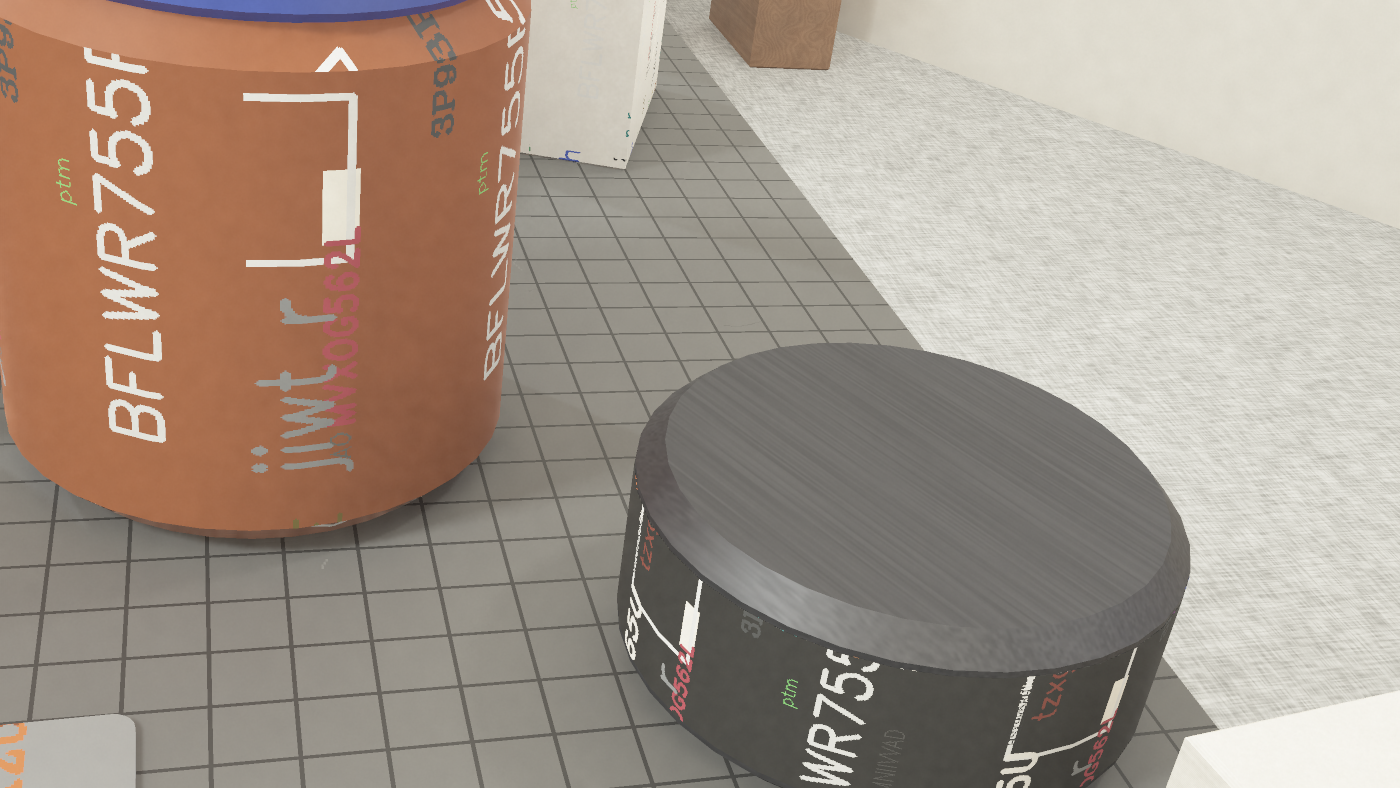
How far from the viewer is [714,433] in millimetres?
239

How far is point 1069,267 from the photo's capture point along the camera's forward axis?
249.2cm

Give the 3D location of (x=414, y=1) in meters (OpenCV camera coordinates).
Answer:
(-0.041, -0.056, 0.223)

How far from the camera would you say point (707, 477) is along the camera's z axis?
0.228 meters

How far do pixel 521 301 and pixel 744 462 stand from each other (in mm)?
123

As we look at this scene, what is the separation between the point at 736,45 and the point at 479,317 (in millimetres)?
3031

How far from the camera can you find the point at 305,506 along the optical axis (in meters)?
0.251

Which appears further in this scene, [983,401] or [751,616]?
[983,401]

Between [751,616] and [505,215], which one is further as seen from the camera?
[505,215]

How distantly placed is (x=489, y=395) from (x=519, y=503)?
2.0 cm

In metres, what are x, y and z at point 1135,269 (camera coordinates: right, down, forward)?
(0.699, -0.200, 2.520)

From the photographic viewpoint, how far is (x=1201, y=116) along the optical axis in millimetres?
2994

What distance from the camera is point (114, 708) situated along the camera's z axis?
0.726 ft

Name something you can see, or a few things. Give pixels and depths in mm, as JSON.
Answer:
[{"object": "can", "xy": [896, 572], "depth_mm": 214}]

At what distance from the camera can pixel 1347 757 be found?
0.188 m

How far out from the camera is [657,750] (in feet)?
0.749

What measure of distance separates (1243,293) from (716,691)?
2440 millimetres

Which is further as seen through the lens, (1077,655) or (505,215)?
(505,215)
